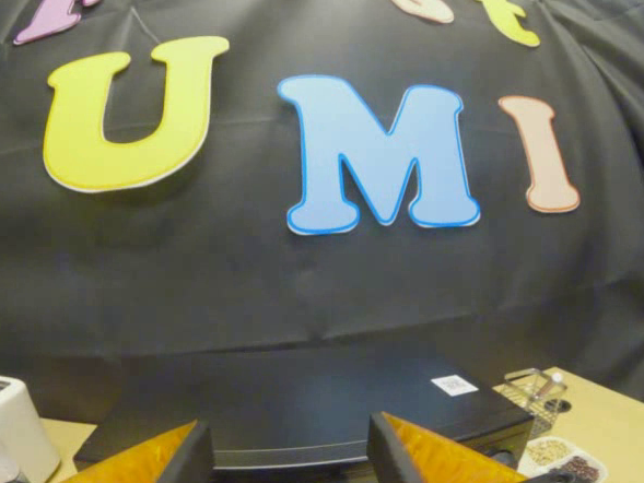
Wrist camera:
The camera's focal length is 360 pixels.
Judging by depth only, is the surface at (x=456, y=303) nearer to the viewer than the surface at (x=92, y=297)? No
Find which of the surface at (x=306, y=43) and the surface at (x=32, y=220) lies farther from the camera. The surface at (x=306, y=43)
What's the distance between the surface at (x=32, y=220) and the surface at (x=306, y=43)? Give it in millimetres. No need to be exact. Say it as you would aloud. Six hundred twenty-five millimetres
Taking depth into account, what's the distance between the surface at (x=163, y=472) and the surface at (x=273, y=119)? Give it in millimetres. No need to be exact. Say it as you would aloud. Five hundred seventy-three millimetres
how far away is the surface at (x=163, y=472) from the camera in this shot
Give it in millimetres. No need to be exact. Say it as you would aloud. Eighty-three millimetres
